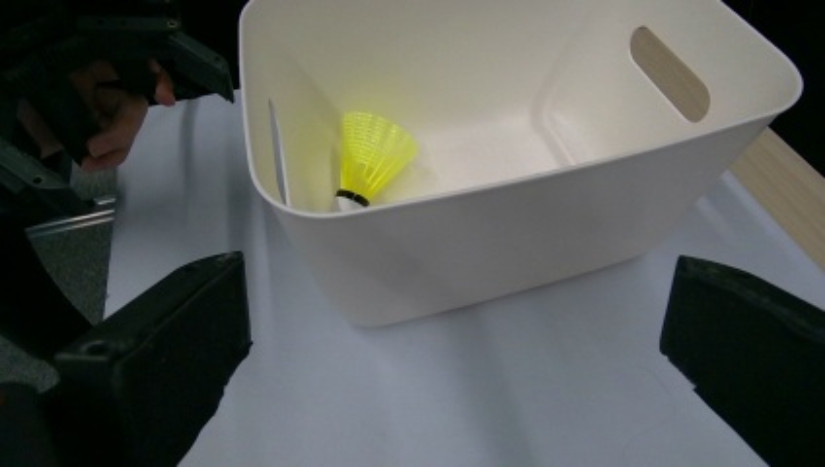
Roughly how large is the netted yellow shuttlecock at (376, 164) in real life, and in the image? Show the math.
Actual size ≈ 6.1 cm
Opposite edges: (374, 198), (381, 116)
Apparent size = √((381 − 374)² + (198 − 116)²) = 82 px
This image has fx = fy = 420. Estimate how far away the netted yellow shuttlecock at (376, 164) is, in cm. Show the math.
Distance = focal length × actual size ÷ apparent size = 420 × 6.1 ÷ 82 = 31.2 cm
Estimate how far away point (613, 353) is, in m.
0.28
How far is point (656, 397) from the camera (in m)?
0.26
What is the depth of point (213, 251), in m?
0.33
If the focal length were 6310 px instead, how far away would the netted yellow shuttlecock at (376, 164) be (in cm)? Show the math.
Distance = focal length × actual size ÷ apparent size = 6310 × 6.1 ÷ 82 = 469.4 cm
